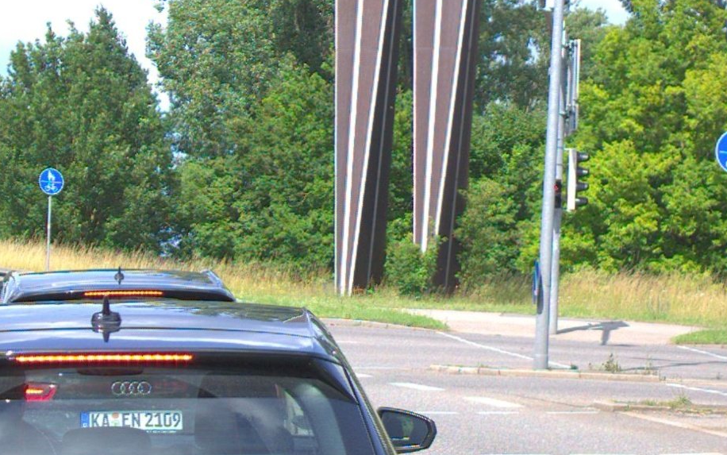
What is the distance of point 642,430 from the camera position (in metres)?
23.7

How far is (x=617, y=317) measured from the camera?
5541 centimetres

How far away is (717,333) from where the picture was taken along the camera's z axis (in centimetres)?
4981

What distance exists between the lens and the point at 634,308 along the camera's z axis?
57405 millimetres

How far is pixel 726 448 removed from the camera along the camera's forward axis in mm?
21443

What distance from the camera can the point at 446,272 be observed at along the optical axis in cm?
6317

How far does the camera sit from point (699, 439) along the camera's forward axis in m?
22.5

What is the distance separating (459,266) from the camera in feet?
207

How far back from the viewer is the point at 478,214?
64338 millimetres
